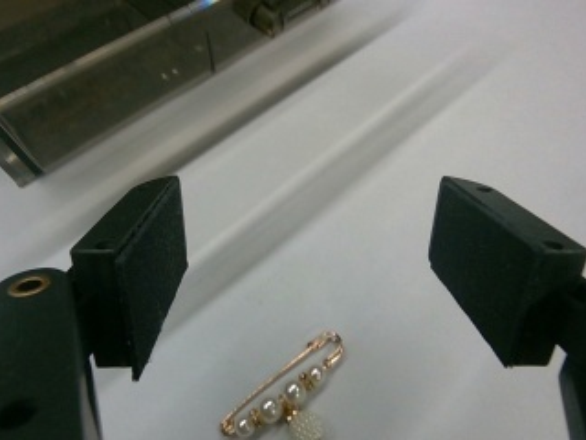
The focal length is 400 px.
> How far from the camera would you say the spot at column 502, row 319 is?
83 mm.
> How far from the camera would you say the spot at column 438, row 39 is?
271 mm.
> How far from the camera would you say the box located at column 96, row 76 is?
119 mm.
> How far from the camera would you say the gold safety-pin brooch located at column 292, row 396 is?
158 mm.
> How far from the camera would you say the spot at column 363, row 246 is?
193 mm.
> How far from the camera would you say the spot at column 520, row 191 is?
207 mm.
